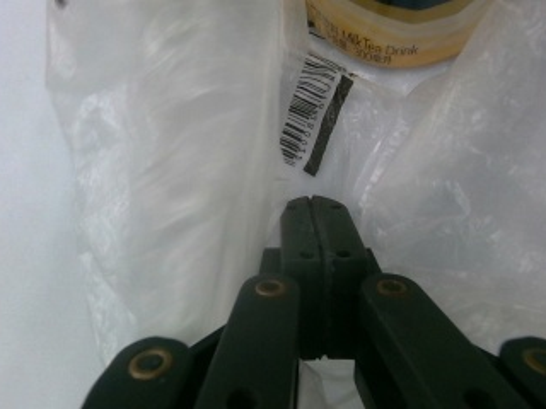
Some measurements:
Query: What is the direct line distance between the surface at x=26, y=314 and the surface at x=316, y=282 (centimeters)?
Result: approx 11.4 centimeters
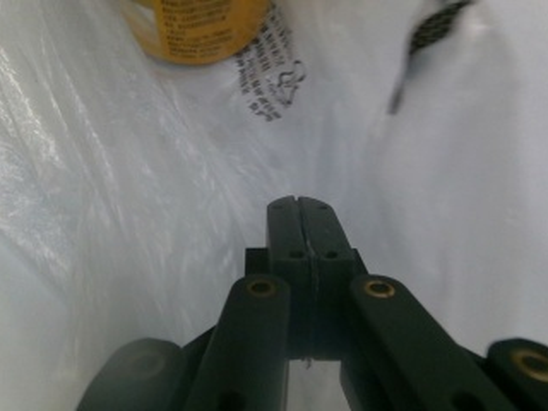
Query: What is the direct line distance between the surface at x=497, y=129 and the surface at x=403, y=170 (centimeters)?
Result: approx 4.9 centimeters
